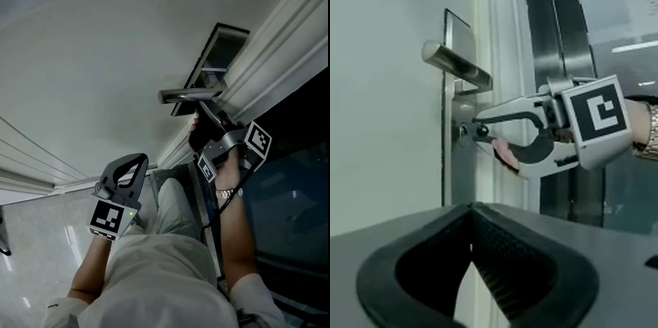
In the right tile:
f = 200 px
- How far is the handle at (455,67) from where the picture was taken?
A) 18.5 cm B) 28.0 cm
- A
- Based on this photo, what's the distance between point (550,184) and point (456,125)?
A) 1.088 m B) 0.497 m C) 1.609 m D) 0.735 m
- B
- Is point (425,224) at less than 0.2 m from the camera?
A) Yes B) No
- A
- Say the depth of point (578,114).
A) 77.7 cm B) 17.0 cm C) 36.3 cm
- B
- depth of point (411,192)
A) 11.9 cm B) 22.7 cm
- B
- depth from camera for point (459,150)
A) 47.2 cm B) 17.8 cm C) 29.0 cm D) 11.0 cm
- C
